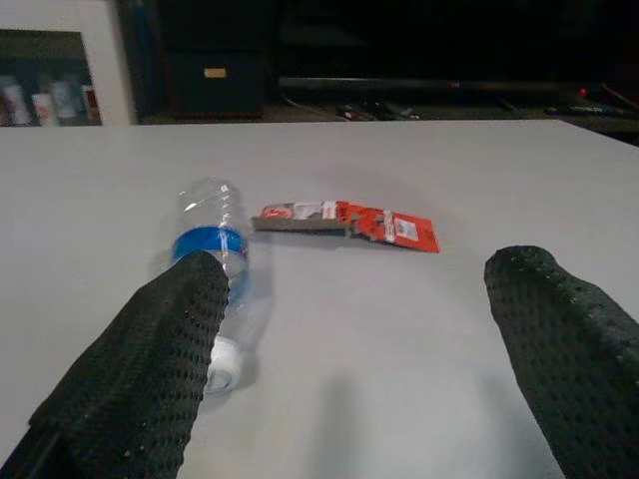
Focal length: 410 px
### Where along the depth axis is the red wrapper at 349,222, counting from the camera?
33.7 cm

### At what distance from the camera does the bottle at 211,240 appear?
23.2 cm

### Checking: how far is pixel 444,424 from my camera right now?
19.0 cm

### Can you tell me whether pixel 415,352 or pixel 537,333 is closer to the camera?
pixel 537,333

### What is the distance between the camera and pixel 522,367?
8.5 cm

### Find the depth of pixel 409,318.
25.2 cm

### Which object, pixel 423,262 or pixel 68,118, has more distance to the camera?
pixel 68,118

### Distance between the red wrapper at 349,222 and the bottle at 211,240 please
13.7 cm

